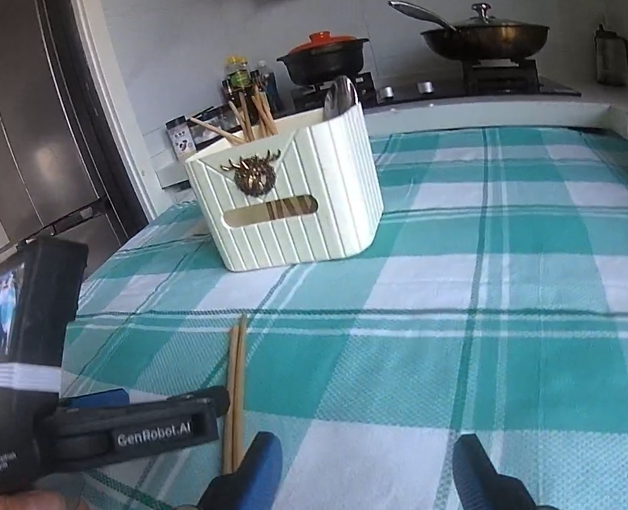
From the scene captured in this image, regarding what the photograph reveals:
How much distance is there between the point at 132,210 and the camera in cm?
96.8

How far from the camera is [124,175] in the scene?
918 millimetres

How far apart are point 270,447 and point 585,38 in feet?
4.491

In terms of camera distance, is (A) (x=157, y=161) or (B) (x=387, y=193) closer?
(B) (x=387, y=193)

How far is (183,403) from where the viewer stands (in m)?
0.163

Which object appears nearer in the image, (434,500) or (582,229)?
(434,500)

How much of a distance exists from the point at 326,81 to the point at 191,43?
0.493 m

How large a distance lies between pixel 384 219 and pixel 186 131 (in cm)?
75.0

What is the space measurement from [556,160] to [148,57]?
1016 millimetres

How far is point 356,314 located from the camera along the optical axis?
27.9 cm

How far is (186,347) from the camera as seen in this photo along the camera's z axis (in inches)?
12.16

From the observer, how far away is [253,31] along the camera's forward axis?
48.96 inches

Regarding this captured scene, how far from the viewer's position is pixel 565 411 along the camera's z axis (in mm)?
154

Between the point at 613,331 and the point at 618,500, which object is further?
the point at 613,331

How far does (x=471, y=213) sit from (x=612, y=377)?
23.7 centimetres

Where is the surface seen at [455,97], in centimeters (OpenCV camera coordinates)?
(28.1, -34.9, 74.1)

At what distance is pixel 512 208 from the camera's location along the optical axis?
1.172 feet

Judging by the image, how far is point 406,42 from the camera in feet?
3.663

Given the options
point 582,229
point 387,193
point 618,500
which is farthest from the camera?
point 387,193

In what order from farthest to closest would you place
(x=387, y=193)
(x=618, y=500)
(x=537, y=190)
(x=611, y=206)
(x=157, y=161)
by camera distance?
1. (x=157, y=161)
2. (x=387, y=193)
3. (x=537, y=190)
4. (x=611, y=206)
5. (x=618, y=500)

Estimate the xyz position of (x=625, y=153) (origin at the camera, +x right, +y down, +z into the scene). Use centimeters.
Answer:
(46.3, -18.9, 44.7)

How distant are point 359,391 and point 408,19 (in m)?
1.245

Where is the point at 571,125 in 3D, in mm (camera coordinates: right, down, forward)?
(455, -269, 579)
